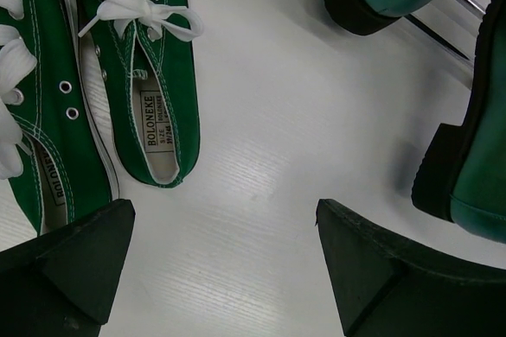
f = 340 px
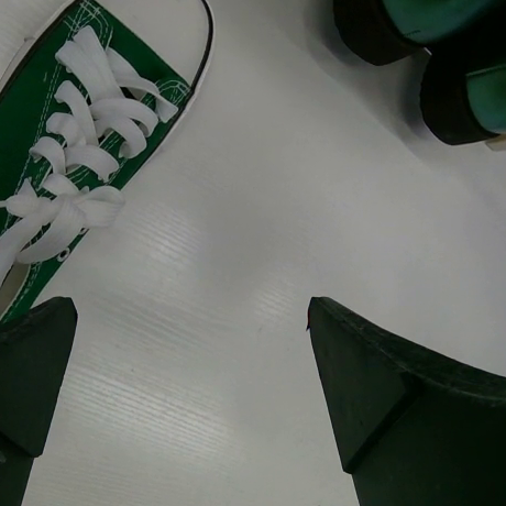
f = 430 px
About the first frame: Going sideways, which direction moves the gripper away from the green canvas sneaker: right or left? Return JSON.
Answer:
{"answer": "right"}
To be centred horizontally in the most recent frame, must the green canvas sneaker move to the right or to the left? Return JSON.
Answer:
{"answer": "right"}
